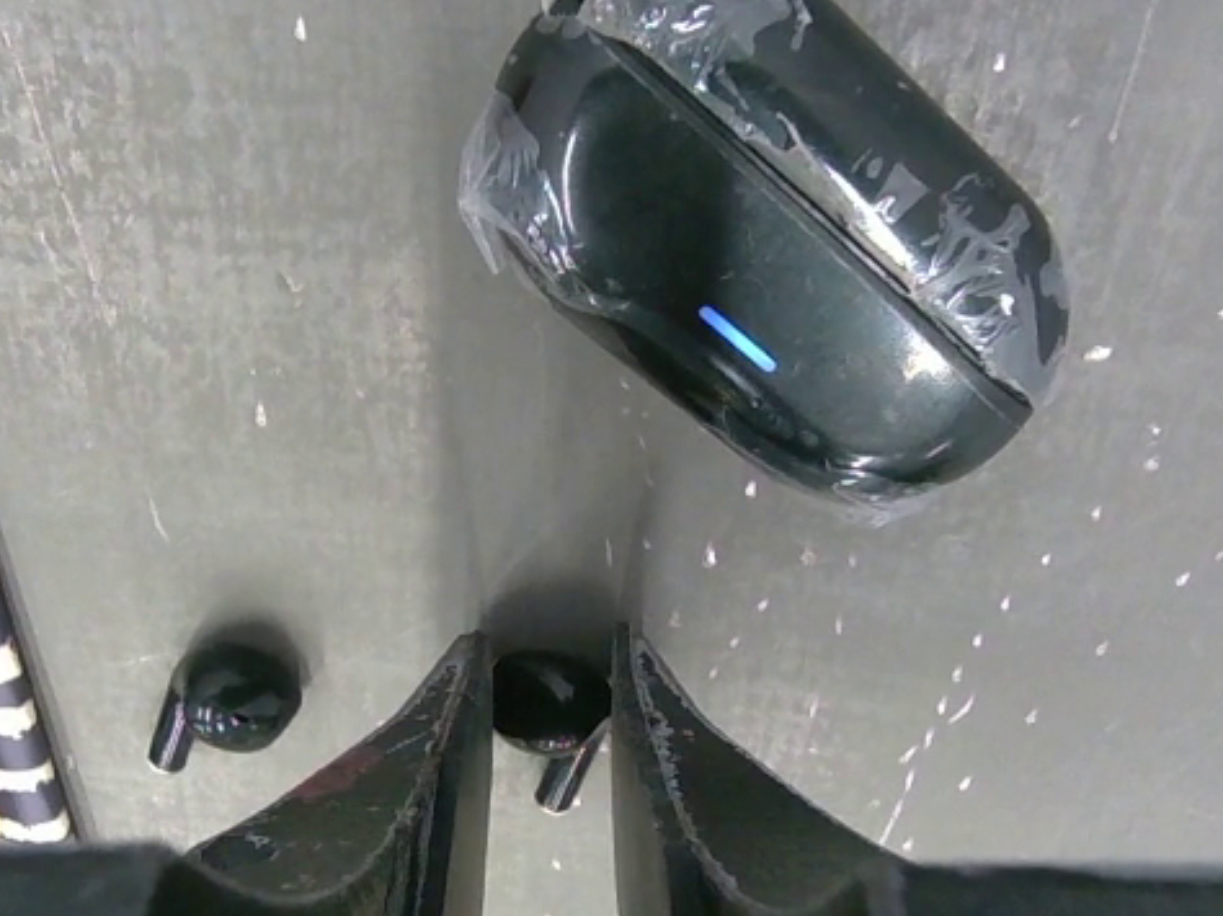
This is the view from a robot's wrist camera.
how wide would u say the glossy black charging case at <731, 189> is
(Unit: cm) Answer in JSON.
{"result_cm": 3.8}
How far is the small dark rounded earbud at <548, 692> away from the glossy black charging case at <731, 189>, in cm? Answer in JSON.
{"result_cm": 7.9}
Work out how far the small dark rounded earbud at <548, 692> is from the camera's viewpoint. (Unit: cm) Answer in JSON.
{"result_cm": 14.7}
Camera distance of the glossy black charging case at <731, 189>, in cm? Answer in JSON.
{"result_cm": 9.4}
